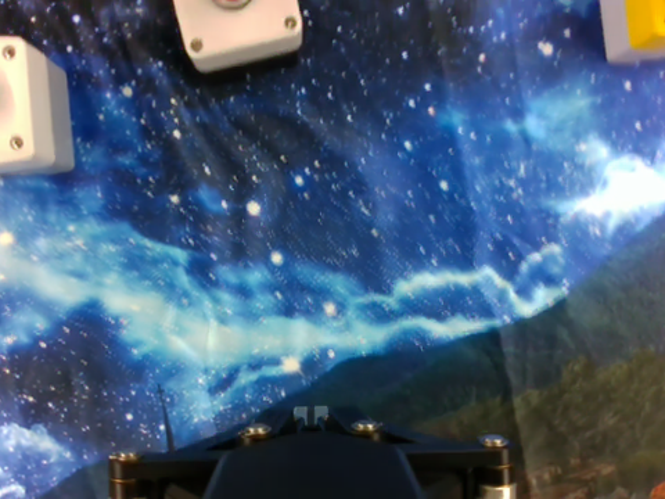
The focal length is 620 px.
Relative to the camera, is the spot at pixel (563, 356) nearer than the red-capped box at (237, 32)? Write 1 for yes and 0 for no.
0
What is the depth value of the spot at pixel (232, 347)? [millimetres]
Approx. 438 mm.
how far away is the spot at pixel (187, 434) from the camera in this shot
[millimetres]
Approx. 436 mm.
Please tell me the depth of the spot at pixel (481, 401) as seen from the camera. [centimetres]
Approx. 44.7 cm.
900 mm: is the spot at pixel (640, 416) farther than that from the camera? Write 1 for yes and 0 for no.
0
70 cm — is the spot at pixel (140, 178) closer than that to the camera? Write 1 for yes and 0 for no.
1
